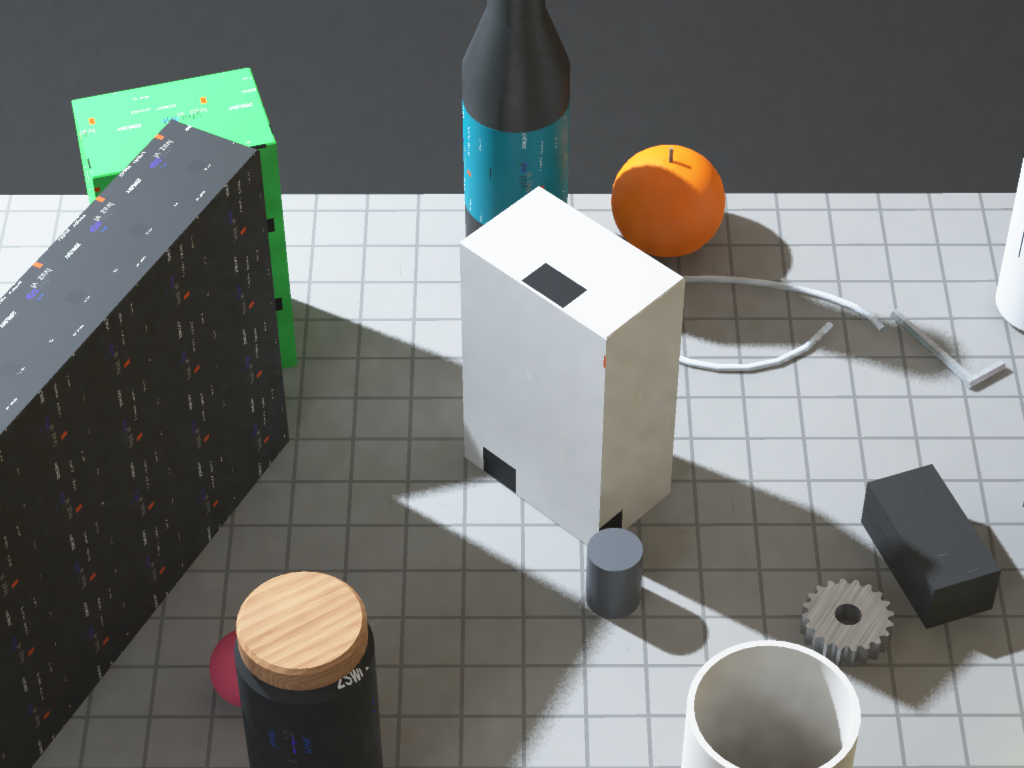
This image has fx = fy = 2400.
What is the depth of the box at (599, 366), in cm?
130.0
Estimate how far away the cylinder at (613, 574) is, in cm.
125.3
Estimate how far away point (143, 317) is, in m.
1.120
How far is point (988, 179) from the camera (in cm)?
241.3
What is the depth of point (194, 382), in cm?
119.1
